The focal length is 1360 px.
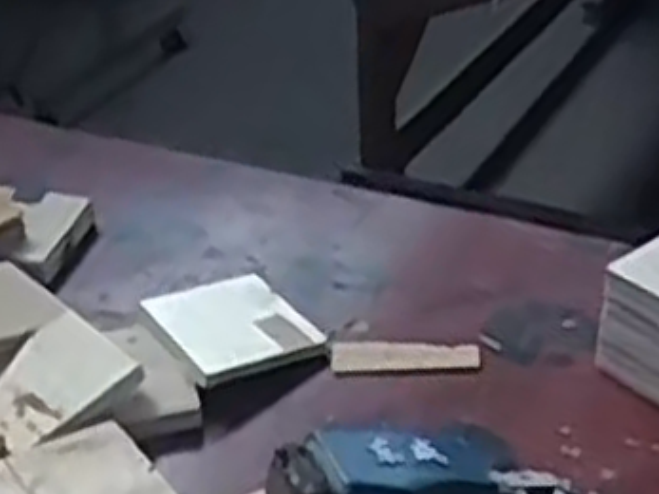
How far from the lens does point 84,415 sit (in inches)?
29.66

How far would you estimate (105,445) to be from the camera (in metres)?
0.74

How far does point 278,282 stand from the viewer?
0.89 m

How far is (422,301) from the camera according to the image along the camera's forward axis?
0.88 m

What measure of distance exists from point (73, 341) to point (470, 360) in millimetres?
239

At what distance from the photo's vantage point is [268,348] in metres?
0.82

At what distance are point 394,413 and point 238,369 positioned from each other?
10.1 cm

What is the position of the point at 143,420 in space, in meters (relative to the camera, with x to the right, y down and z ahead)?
(-0.106, 0.099, 0.767)

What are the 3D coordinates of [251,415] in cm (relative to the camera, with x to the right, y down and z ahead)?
(-4.6, 9.9, 79.2)

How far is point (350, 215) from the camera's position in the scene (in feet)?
3.16

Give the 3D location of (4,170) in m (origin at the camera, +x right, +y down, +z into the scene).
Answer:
(-0.242, -0.057, 1.004)

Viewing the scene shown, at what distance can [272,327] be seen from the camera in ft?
2.73

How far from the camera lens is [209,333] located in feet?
2.67

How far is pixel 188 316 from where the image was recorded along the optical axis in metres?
0.83

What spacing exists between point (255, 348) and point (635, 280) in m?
0.22
